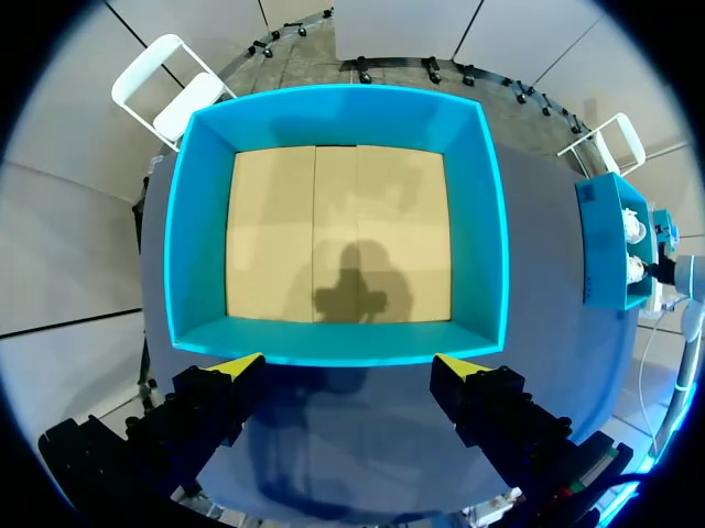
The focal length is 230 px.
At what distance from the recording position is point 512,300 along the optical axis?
34.6 centimetres

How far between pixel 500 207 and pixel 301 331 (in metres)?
0.28

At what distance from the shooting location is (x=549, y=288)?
1.138 ft

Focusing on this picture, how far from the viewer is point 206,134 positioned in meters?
0.24

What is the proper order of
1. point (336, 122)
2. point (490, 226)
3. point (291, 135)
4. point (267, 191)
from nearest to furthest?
point (490, 226), point (336, 122), point (291, 135), point (267, 191)

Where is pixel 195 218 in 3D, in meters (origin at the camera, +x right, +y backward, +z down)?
(-0.202, -0.251, -0.067)

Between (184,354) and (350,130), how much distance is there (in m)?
0.48

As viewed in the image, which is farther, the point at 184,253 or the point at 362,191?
the point at 362,191

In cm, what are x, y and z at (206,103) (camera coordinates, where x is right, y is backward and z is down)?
(-64.6, -69.6, -74.5)

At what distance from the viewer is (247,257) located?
0.34m

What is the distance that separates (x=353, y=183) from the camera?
1.110 feet

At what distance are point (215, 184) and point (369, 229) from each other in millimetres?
245

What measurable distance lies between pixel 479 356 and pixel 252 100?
0.52 m

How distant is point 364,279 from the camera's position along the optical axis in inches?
13.35

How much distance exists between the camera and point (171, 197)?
0.660 feet

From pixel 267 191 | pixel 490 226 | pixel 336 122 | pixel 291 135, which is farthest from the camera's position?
pixel 267 191

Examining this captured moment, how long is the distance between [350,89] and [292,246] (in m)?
0.23

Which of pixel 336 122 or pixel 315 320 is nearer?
pixel 336 122

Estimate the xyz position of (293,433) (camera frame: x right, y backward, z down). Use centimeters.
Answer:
(-10.4, -34.2, 30.3)

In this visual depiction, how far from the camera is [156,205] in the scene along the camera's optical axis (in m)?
0.34

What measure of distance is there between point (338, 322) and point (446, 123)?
32.8 cm

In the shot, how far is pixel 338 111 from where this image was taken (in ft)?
0.82
